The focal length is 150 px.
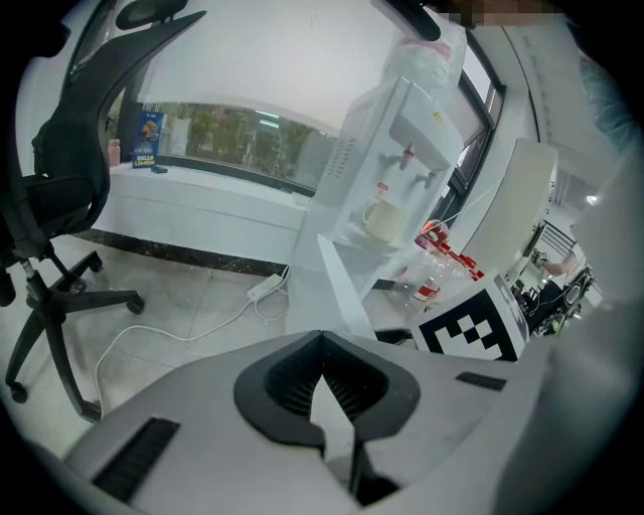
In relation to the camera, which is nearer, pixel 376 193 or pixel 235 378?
pixel 235 378

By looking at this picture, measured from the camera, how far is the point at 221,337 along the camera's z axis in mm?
439

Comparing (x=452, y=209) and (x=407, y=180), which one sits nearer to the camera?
(x=407, y=180)

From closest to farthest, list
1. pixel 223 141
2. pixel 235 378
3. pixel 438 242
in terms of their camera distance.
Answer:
1. pixel 235 378
2. pixel 223 141
3. pixel 438 242

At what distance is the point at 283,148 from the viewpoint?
0.744 metres

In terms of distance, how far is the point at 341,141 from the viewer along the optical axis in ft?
1.430

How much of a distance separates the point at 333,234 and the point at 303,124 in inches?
30.06

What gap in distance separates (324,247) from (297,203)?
1.332ft

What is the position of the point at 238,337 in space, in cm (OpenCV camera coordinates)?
(-29.1, 28.1, 46.8)

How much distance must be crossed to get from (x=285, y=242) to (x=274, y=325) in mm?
359

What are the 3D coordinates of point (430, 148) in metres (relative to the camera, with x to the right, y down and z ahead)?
(0.287, -0.291, 0.299)

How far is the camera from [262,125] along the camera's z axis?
0.643 metres

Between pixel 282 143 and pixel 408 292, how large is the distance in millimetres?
1245

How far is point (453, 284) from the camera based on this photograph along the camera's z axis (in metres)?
0.837

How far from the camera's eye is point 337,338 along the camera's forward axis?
9.3 cm

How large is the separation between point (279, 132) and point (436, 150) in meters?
0.784

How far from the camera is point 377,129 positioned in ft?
0.847

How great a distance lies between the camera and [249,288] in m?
0.659

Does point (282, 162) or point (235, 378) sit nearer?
point (235, 378)

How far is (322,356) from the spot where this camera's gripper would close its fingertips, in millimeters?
22

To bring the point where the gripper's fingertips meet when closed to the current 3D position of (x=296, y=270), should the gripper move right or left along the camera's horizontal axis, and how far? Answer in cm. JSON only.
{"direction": "left", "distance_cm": 10.4}

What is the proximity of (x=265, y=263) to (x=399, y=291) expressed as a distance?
935mm

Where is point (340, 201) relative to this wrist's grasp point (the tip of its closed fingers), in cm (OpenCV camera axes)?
(4.0, -19.5, 25.2)

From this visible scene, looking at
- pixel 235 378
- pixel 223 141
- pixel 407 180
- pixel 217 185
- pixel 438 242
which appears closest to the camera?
pixel 235 378

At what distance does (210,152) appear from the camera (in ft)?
2.137

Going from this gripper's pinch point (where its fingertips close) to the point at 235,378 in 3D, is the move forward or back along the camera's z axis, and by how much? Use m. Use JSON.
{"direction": "back", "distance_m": 0.062}

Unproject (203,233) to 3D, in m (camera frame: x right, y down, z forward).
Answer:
(-0.501, -0.106, 0.554)
